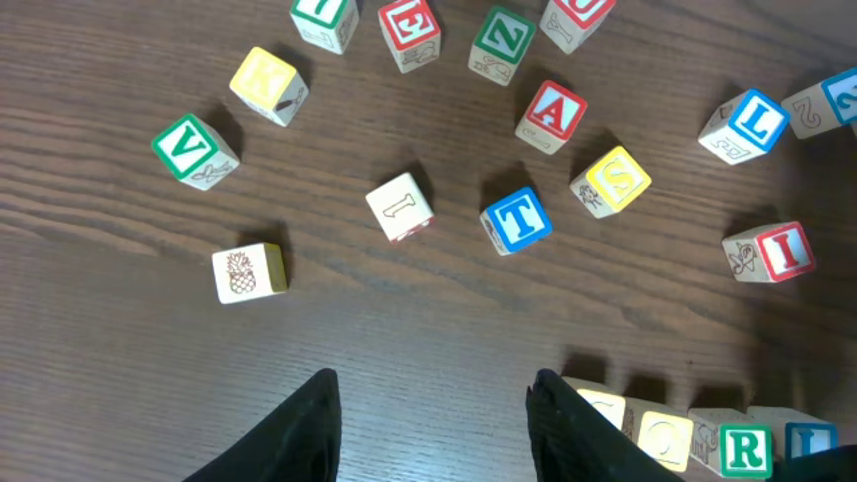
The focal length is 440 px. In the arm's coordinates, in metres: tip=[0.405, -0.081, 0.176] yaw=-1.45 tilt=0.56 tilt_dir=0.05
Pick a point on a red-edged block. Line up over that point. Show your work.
Red-edged block: pixel (784, 245)
Spot straight below the gripper: (415, 325)
Gap right in the image ≈ 0.218 m
Gap up in the image ≈ 0.052 m
Image right, in the arm's axes = (cos(yaw), sin(yaw)) = (cos(-1.45), sin(-1.45)) = (0.121, -0.993)
Image up, in the arm's axes = (-sin(yaw), cos(yaw)) = (0.993, 0.121)
Move = gap right × image right + gap up × image up = 0.218 × (0.121, -0.993) + 0.052 × (0.993, 0.121) = (0.078, -0.210) m
Target = tip + move = (0.405, -0.081) + (0.078, -0.210) = (0.483, -0.291) m
Distance to move = √(0.078² + (-0.210)²) = 0.224 m
Lined up before moving (within 0.02 m)? 0.224 ≥ 0.02, so no
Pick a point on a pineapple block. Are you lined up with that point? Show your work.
Pineapple block: pixel (248, 267)
Spot straight below the gripper: (415, 325)
Gap right in the image ≈ -0.096 m
Gap up in the image ≈ 0.034 m
Image right, in the arm's axes = (cos(yaw), sin(yaw)) = (cos(-1.45), sin(-1.45)) = (0.121, -0.993)
Image up, in the arm's axes = (-sin(yaw), cos(yaw)) = (0.993, 0.121)
Move = gap right × image right + gap up × image up = -0.096 × (0.121, -0.993) + 0.034 × (0.993, 0.121) = (0.022, 0.099) m
Target = tip + move = (0.405, -0.081) + (0.022, 0.099) = (0.427, 0.018) m
Distance to move = √(0.022² + 0.099²) = 0.101 m
Lined up (within 0.02 m)? 0.101 ≥ 0.02, so no
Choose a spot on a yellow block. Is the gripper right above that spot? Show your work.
Yellow block: pixel (263, 78)
Spot straight below the gripper: (415, 325)
Gap right in the image ≈ -0.093 m
Gap up in the image ≈ 0.146 m
Image right, in the arm's axes = (cos(yaw), sin(yaw)) = (cos(-1.45), sin(-1.45)) = (0.121, -0.993)
Image up, in the arm's axes = (-sin(yaw), cos(yaw)) = (0.993, 0.121)
Move = gap right × image right + gap up × image up = -0.093 × (0.121, -0.993) + 0.146 × (0.993, 0.121) = (0.134, 0.110) m
Target = tip + move = (0.405, -0.081) + (0.134, 0.110) = (0.539, 0.029) m
Distance to move = √(0.134² + 0.110²) = 0.173 m
Lined up (within 0.02 m)? 0.173 ≥ 0.02, so no
